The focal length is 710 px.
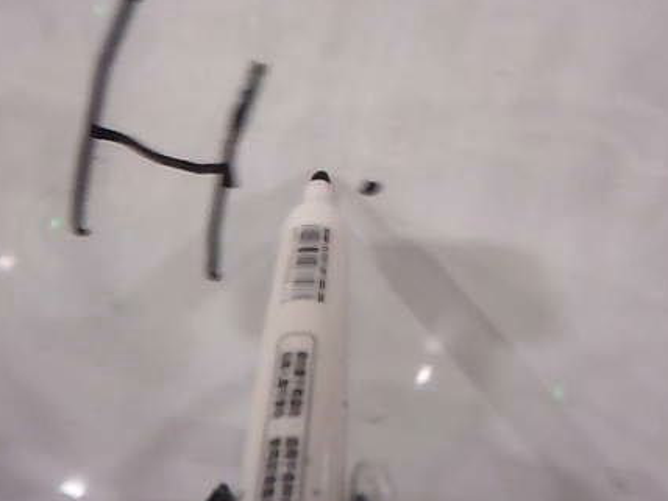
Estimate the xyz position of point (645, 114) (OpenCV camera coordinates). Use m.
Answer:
(0.070, -0.030, 0.158)

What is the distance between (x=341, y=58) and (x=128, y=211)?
0.08 m

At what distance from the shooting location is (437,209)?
0.588 feet

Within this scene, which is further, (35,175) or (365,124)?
(35,175)

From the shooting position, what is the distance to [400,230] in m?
0.18

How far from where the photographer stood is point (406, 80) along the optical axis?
168 millimetres

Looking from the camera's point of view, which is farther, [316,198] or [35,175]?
[35,175]

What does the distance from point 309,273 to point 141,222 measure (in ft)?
0.28

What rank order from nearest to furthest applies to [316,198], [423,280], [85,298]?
[316,198], [423,280], [85,298]

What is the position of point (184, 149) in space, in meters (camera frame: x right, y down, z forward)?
(-0.040, -0.027, 0.190)

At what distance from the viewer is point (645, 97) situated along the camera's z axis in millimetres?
156

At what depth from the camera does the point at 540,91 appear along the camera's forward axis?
161mm

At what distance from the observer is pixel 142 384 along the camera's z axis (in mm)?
229

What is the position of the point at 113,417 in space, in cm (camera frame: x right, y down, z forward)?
(-7.3, 5.5, 23.8)

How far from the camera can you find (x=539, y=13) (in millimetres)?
155

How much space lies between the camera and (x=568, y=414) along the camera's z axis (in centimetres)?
19.4

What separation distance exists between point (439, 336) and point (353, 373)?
29 millimetres

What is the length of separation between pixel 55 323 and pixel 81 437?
0.04 m

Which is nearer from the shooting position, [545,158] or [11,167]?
[545,158]

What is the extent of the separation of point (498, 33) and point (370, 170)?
1.77 inches

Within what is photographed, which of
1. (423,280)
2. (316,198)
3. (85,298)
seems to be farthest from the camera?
(85,298)

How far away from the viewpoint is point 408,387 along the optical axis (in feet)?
0.67
